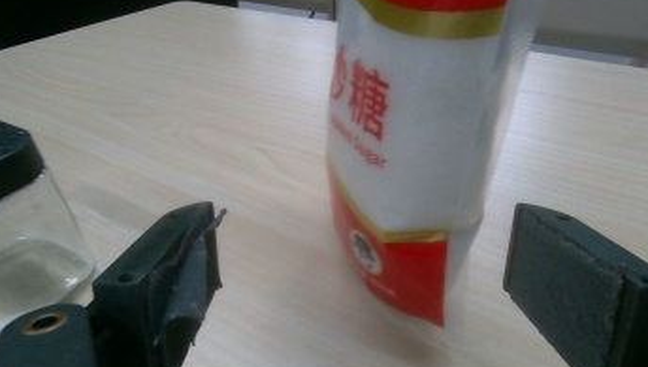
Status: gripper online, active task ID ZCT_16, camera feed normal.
[request] I need to know which of the sugar bag located at (424, 130) and the surface at (590, 181) is farther from the camera.
[reply] The surface at (590, 181)
[request] Depth check: is the surface at (49, 234) in front of the surface at (230, 136) from the camera's point of view? Return a boolean.
[reply] True
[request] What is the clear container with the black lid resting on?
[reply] The clear container is resting on the light wood-grain table.
[request] If you measured straight from the sugar bag located at (424, 130) to the surface at (590, 181) with a ruler, what would you get (centimetres)? No need to be exact.
[reply] 22 cm
[request] Tell me how far into the scene the surface at (639, 255) sits, measured from the camera. I need it in centimetres. No need to be exact.
[reply] 23 cm
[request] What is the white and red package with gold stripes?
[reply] It is a bag of sugar.
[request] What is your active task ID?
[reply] Your active task ID is ZCT_16.
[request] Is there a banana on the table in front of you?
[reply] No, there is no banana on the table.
